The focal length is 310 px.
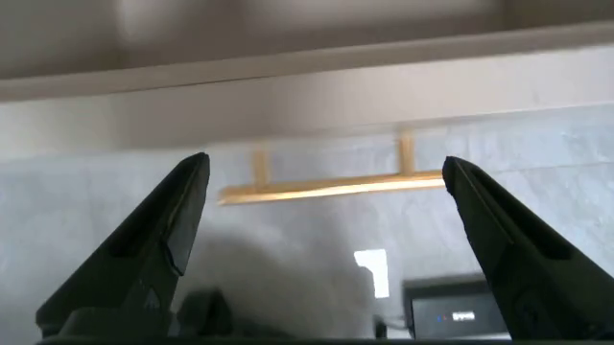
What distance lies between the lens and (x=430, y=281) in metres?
0.643

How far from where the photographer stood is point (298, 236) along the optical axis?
63.7 centimetres

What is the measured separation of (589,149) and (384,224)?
16.61 inches

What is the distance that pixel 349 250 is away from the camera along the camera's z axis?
63.7 centimetres

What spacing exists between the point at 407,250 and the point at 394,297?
103mm

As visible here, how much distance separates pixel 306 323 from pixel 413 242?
28.0cm

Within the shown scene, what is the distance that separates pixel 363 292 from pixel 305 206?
21.7 centimetres

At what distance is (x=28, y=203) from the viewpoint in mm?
645

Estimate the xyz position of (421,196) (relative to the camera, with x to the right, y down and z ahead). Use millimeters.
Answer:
(230, 51, 623)

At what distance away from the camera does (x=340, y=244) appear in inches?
25.07

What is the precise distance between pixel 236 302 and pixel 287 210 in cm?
22.5

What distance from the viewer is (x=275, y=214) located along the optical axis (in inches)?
24.87

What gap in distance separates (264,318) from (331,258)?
0.195m

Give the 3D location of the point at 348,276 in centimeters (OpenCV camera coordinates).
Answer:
(8.7, 21.6, 64.3)

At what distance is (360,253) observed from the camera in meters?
0.638

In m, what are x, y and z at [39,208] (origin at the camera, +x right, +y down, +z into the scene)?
(-0.552, 0.077, 0.644)

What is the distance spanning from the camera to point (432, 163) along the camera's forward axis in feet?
2.018

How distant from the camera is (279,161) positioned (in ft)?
2.016
